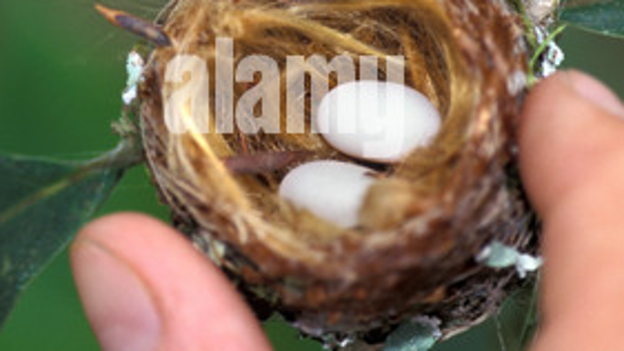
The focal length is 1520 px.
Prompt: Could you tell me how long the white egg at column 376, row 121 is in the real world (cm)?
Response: 1.3

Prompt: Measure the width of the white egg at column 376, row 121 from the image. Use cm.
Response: 0.8

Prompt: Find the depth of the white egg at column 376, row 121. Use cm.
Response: 16.2

